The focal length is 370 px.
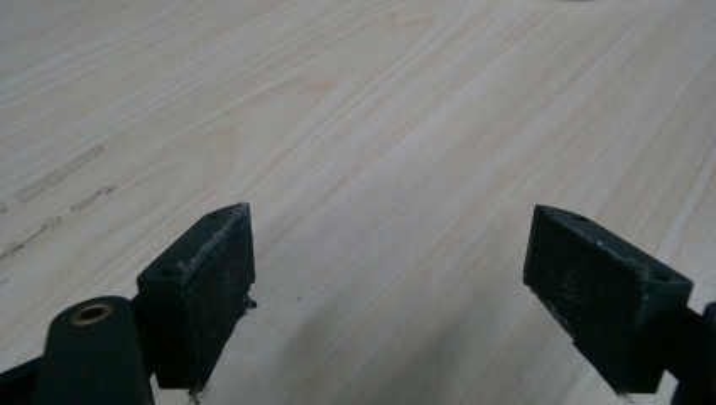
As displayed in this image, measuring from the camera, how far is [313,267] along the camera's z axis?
0.137 metres

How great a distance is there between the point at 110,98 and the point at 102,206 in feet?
0.228

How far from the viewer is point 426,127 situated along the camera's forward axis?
170 mm

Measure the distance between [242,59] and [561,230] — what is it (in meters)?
0.183

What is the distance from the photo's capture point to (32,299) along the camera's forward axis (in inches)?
5.31

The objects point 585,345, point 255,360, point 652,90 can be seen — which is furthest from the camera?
point 652,90

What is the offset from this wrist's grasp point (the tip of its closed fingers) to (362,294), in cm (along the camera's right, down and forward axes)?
(-0.8, 2.5, 1.7)

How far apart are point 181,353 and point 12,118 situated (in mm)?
199

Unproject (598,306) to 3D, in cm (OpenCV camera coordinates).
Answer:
(4.9, 2.1, 7.4)

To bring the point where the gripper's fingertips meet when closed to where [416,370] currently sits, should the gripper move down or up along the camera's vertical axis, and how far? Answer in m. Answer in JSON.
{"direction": "down", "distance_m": 0.046}

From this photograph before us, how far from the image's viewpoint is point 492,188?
151mm

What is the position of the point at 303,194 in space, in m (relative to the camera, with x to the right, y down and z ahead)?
(-0.023, -0.003, 0.154)

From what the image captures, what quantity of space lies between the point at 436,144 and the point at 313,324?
93 millimetres

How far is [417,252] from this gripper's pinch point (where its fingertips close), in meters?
0.030

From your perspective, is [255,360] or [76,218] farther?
[76,218]

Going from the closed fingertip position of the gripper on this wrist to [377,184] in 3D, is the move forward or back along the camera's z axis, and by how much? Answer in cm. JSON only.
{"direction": "forward", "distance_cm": 4.1}

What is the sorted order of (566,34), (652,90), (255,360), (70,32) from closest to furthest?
(255,360)
(652,90)
(566,34)
(70,32)

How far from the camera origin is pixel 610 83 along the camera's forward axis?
0.180 meters

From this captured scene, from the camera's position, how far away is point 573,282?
3.19 inches

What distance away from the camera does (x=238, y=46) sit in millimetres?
209

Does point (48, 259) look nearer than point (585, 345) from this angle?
No

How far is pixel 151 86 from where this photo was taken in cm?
19.3

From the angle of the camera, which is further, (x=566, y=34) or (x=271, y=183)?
(x=566, y=34)

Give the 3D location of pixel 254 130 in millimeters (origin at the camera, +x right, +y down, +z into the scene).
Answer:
(-49, -34, 174)

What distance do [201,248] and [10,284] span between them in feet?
0.401

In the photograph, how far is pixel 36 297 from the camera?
135 millimetres

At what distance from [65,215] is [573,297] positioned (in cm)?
18.7
